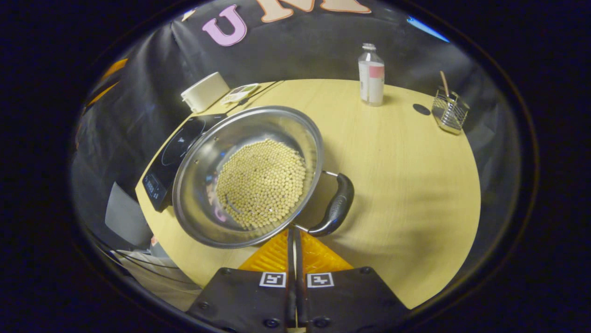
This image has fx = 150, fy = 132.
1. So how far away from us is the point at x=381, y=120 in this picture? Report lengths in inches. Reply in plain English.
The point at x=381, y=120 lies at roughly 10.6 in from the camera.
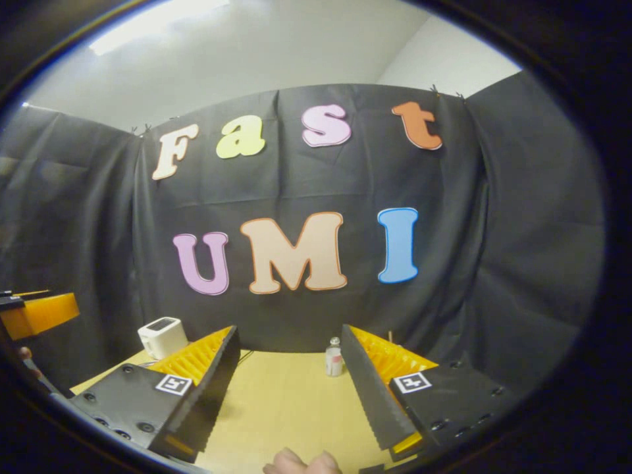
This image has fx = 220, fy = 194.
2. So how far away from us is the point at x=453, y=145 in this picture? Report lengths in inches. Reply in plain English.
The point at x=453, y=145 lies at roughly 24.7 in from the camera.
